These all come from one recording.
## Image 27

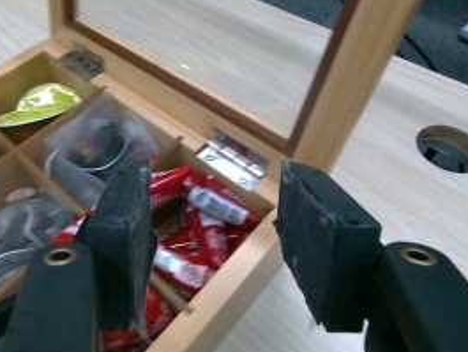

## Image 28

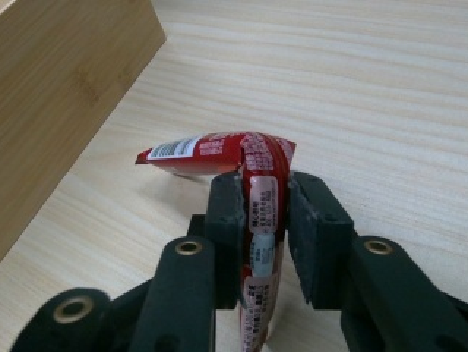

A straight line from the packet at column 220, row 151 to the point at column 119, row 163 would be 3.8 inches long.
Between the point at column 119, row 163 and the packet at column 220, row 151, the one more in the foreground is the packet at column 220, row 151.
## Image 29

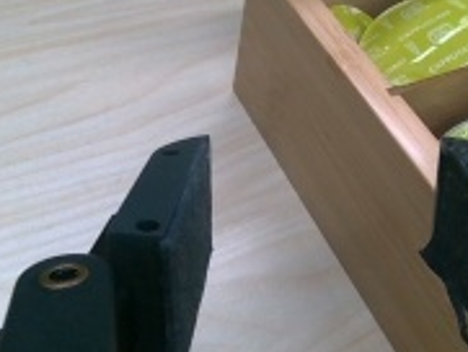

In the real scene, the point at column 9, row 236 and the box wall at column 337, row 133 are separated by 5.0 inches, point to point.
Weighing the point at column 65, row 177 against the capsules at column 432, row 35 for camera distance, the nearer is the capsules at column 432, row 35.
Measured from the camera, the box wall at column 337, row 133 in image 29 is 7.5 inches away.
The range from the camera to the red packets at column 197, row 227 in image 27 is 8.4 inches.
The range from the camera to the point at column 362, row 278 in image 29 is 8.1 inches.
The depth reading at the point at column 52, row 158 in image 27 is 8.3 inches.
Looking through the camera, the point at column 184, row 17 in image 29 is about 11.6 inches away.
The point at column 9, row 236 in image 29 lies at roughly 8.5 inches from the camera.
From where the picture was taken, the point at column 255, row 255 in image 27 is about 7.2 inches away.
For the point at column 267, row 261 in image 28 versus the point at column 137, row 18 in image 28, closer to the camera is the point at column 267, row 261 in image 28.
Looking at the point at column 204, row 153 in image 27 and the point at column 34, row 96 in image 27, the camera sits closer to the point at column 204, row 153 in image 27.
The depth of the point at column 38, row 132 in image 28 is 6.2 inches.
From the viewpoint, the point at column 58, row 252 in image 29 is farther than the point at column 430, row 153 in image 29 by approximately 2.2 inches.
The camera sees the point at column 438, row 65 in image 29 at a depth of 7.6 inches.
